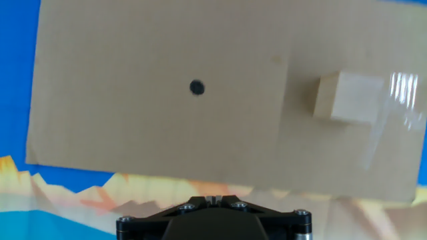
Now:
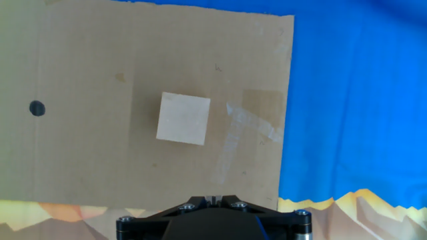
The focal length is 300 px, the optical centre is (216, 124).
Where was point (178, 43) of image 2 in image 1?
[332, 29]
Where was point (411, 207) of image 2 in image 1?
out of view
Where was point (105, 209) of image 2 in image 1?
[250, 189]
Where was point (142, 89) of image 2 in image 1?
[296, 72]
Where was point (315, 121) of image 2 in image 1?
out of view
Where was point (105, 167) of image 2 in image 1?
[256, 146]
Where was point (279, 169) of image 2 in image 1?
[421, 154]
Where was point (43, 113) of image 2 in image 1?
[202, 92]
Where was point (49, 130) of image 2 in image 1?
[206, 109]
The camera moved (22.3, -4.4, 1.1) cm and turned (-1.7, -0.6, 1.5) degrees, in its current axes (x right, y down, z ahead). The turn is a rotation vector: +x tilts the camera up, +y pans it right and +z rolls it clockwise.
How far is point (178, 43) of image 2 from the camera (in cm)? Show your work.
Same point in image 1: (332, 29)
Lens distortion: small
Corrected for the turn = (332, 29) rotated by (1.7, 0.6, -1.5) degrees = (334, 16)
Parallax in x = 334 - 178 = 156 px
Pixels from centre = 334 - 216 = 118 px
Depth = (focal length * move right - pixels from centre * move ahead) / parallax = (300 * 22.3 - 118 * 1.1) / 156 = (6690 - 129.8) / 156 = 6560.2 / 156 = 42.1 cm
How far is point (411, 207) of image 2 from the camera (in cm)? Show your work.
Same point in image 1: out of view, so can't triangulate
Estimated depth ~ 45.9 cm
